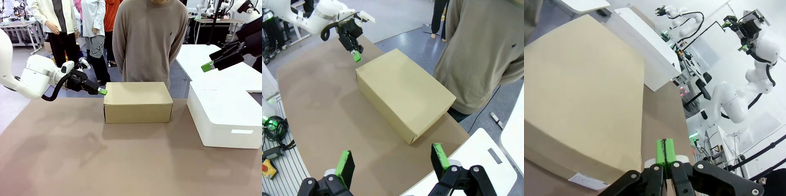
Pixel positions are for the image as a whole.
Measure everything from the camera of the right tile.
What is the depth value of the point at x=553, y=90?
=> Approx. 6.0 in.
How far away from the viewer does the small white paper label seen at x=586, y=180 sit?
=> Approx. 7.3 in.
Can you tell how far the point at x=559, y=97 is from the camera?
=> Approx. 6.1 in.
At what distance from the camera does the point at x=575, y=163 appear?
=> Approx. 5.9 in.
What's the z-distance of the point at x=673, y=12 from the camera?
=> Approx. 115.2 in.
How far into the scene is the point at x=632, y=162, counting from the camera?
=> Approx. 7.1 in.
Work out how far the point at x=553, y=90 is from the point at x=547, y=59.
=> Approx. 2.1 in.
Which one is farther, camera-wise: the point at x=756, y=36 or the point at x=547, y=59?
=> The point at x=756, y=36.
